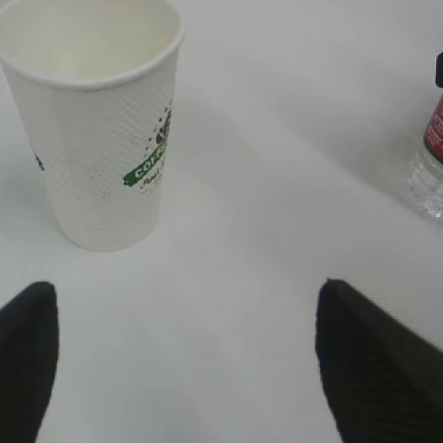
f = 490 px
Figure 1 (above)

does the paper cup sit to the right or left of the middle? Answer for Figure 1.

left

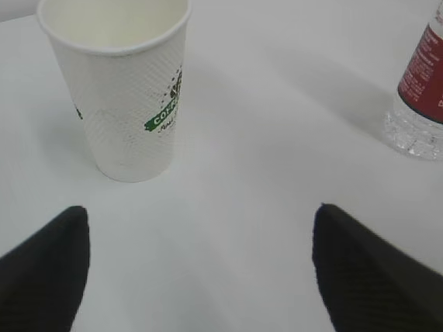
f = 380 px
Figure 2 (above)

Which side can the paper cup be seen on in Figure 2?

left

